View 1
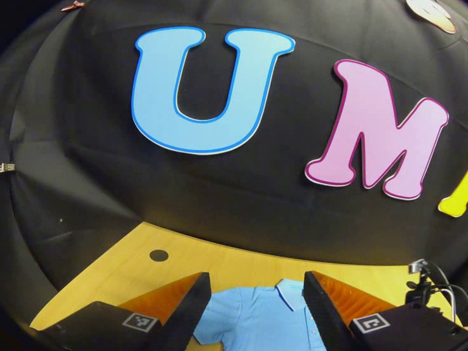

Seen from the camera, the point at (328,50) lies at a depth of 29.5 centimetres.
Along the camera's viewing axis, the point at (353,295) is 8.6 centimetres out.
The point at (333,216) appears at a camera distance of 45.2 centimetres.
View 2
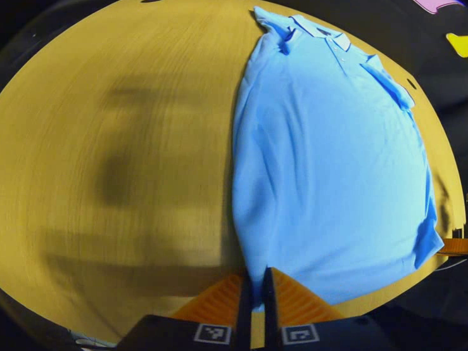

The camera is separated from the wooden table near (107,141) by 14.4 centimetres.
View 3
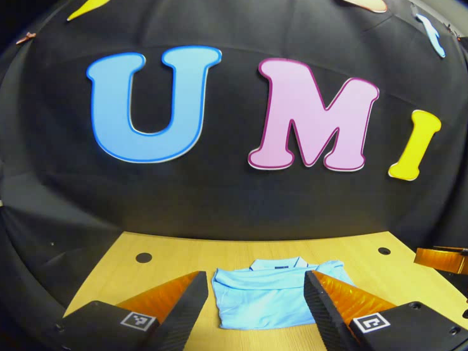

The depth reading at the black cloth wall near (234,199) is 56.7 centimetres.
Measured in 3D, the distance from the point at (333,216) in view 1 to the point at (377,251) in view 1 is 26.9 centimetres.
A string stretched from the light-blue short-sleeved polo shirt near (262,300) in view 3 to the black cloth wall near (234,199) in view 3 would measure 32.3 centimetres.
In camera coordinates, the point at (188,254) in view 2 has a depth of 13.3 centimetres.
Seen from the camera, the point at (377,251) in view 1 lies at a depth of 49.0 centimetres.
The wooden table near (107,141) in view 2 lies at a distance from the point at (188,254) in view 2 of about 12.1 centimetres.
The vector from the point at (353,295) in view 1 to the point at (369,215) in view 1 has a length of 44.1 centimetres.
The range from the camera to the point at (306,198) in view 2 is 16.8 centimetres.
